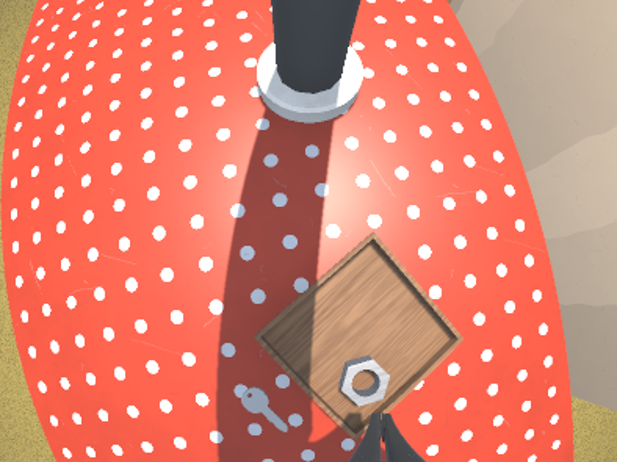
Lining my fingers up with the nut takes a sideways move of 0.009 m to the left.
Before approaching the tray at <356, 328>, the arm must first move 0.015 m to the left and 0.033 m up.
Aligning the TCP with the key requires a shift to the left.
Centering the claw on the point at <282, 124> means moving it 0.076 m to the left and 0.196 m up.
